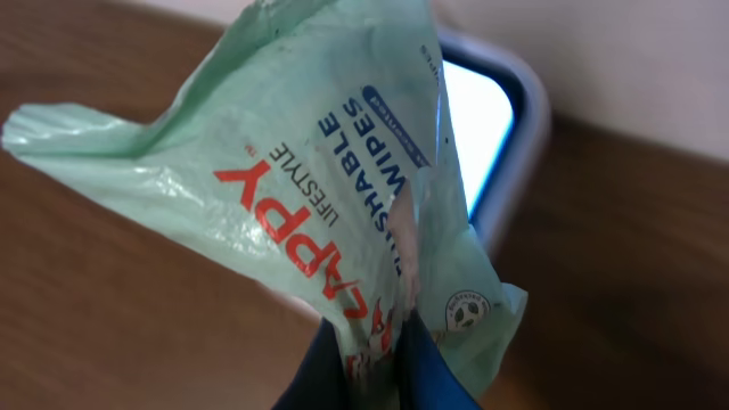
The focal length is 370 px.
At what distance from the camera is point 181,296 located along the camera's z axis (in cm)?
18.7

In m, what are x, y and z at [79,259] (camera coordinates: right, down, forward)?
(-0.149, 0.029, 0.194)

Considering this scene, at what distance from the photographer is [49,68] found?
0.233 meters

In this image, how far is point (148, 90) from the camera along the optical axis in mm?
228

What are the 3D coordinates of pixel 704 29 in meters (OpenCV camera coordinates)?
(0.143, -0.073, 0.154)

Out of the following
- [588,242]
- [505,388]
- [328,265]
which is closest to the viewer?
[328,265]

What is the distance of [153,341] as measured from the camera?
0.592 ft

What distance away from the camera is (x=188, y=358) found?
0.178 metres

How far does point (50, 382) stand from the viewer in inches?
6.88

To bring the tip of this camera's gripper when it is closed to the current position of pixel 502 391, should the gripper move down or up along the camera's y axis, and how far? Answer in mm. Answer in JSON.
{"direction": "down", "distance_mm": 54}

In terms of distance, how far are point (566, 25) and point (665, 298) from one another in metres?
0.144

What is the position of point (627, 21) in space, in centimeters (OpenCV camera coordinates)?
(11.7, -8.0, 16.0)

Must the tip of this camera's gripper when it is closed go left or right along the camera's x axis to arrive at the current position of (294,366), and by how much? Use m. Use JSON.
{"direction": "left", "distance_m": 0.032}

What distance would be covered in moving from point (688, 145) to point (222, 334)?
0.276m

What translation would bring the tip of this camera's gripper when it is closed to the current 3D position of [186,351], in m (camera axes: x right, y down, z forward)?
(-0.085, 0.037, 0.084)

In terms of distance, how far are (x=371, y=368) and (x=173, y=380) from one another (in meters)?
0.152

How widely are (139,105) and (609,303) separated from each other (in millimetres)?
286

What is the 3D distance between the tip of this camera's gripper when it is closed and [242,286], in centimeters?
11.2

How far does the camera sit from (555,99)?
213 mm

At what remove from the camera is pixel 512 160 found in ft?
0.685

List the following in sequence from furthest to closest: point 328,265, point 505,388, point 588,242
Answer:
point 588,242
point 505,388
point 328,265

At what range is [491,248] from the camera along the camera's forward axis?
0.636 ft

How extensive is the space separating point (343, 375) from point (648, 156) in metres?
0.230

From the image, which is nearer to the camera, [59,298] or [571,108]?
[59,298]

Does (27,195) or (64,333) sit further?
(27,195)

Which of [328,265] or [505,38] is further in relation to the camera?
[505,38]

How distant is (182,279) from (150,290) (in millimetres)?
17
